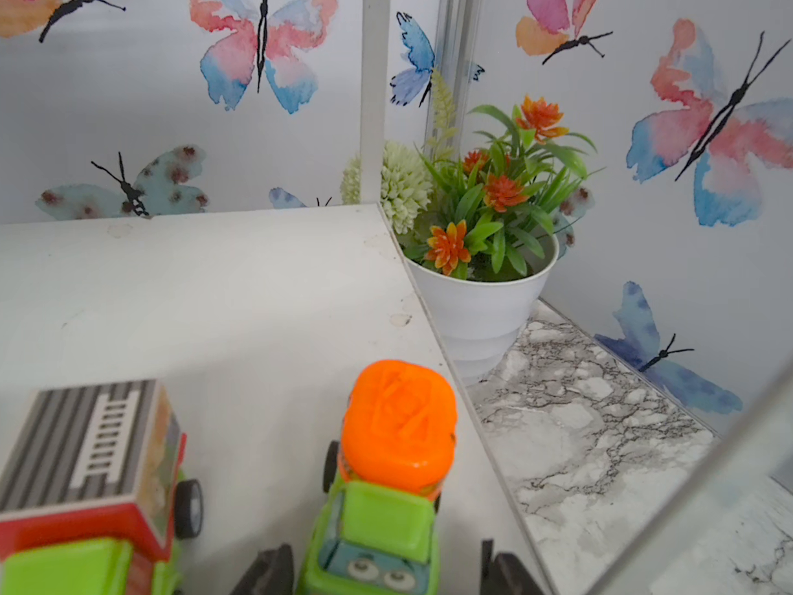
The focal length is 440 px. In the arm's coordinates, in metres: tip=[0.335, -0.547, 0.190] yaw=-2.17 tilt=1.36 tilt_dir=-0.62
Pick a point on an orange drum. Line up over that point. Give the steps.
Orange drum: at (400, 425)
Where the gripper would land: (382, 568)
Gap right in the picture: about 0.001 m
Gap up in the picture: about 0.016 m
Picture right, in the arm's axes = (cos(yaw), sin(yaw)) = (cos(-2.17), sin(-2.17)) = (-0.564, -0.826)
Picture up, in the arm's axes = (-sin(yaw), cos(yaw)) = (0.826, -0.564)
Move = gap right * picture right + gap up * picture up = 0.001 * (-0.564, -0.826) + 0.016 * (0.826, -0.564) = (0.013, -0.010) m
Goal = tip + move = (0.335, -0.547) + (0.013, -0.010) = (0.348, -0.557) m
Distance to move = sqrt(0.013^2 + (-0.010)^2) = 0.016 m
Already lined up (within 0.02 m)? 0.016 < 0.02, so yes
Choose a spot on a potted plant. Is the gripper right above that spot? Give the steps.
Potted plant: at (485, 289)
Where the gripper would land: (382, 568)
Gap right in the picture: about 0.067 m
Gap up in the picture: about 0.173 m
Picture right, in the arm's axes = (cos(yaw), sin(yaw)) = (cos(-2.17), sin(-2.17)) = (-0.564, -0.826)
Picture up, in the arm's axes = (-sin(yaw), cos(yaw)) = (0.826, -0.564)
Move = gap right * picture right + gap up * picture up = 0.067 * (-0.564, -0.826) + 0.173 * (0.826, -0.564) = (0.105, -0.153) m
Goal = tip + move = (0.335, -0.547) + (0.105, -0.153) = (0.440, -0.700) m
Distance to move = sqrt(0.105^2 + (-0.153)^2) = 0.186 m
Lined up (within 0.02 m)? 0.186 >= 0.02, so no
